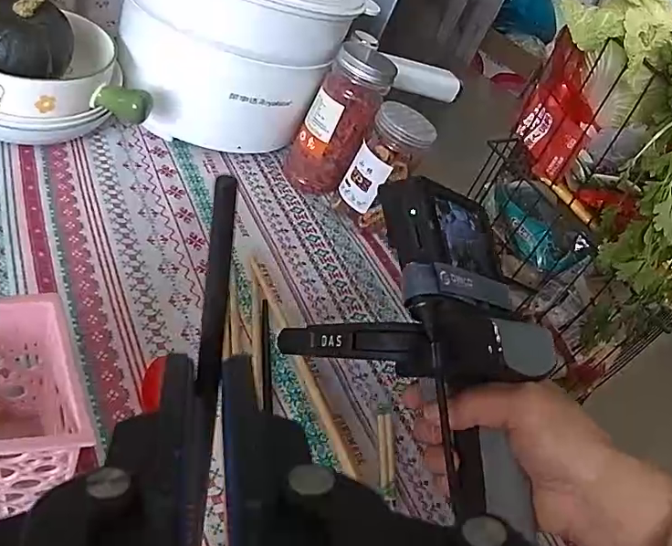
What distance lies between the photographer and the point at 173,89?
1.518 feet

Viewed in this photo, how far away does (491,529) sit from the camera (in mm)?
77

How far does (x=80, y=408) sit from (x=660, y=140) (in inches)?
19.19

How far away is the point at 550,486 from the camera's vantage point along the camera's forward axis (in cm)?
26.1

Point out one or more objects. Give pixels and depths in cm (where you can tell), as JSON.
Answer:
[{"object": "black chopstick", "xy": [215, 277]}, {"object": "green squash", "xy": [22, 66], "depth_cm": 36.3}, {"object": "white pot", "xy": [242, 39], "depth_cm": 42.9}]

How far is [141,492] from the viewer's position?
0.260 ft

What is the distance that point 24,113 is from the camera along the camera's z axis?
0.376 metres

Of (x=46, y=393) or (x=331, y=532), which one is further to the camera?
(x=46, y=393)

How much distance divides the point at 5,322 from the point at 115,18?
62.0 centimetres

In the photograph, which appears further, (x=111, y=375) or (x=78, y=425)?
(x=111, y=375)

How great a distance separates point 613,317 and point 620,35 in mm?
266

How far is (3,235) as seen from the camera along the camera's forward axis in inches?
13.55

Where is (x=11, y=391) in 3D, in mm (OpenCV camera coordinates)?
(-160, 63, 246)

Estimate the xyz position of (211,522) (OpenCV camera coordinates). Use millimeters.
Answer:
(-63, 140, 286)

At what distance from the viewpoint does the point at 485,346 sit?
0.248 m

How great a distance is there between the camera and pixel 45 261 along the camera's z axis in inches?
13.70

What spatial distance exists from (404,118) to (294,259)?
0.159 meters

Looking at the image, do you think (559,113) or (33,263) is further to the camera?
(559,113)
